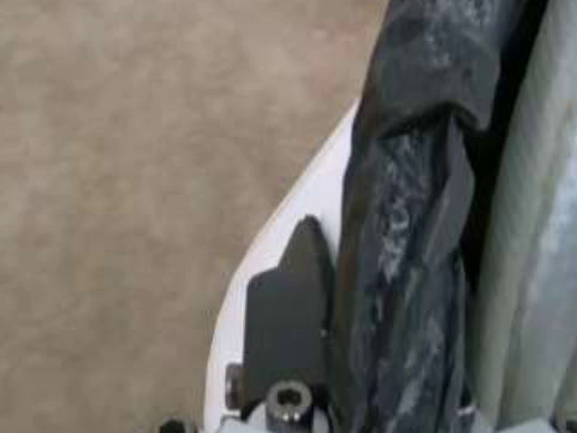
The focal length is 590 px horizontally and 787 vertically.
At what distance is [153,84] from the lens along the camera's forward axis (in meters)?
0.599

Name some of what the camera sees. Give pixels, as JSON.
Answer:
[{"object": "black bag", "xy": [410, 225]}]

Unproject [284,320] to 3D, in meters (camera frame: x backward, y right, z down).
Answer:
(-0.111, -0.001, 0.015)

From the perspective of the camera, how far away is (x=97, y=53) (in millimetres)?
601

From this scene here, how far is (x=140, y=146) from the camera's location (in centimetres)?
56.1

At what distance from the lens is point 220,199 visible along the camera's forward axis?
0.554 meters

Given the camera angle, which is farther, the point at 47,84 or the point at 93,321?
the point at 47,84

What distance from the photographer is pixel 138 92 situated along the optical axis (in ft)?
1.934

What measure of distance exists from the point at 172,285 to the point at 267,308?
402 mm

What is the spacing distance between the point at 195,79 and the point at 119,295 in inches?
8.12

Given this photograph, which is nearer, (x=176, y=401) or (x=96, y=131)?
(x=176, y=401)

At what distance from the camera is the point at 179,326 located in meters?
0.486

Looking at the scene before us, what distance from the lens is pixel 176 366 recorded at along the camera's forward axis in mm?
470

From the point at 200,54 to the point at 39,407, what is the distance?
1.062 feet

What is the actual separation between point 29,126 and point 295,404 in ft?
1.686

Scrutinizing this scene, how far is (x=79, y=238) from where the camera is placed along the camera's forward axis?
502mm

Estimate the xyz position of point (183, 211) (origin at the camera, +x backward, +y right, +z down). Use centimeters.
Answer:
(-53.7, -9.7, -0.4)
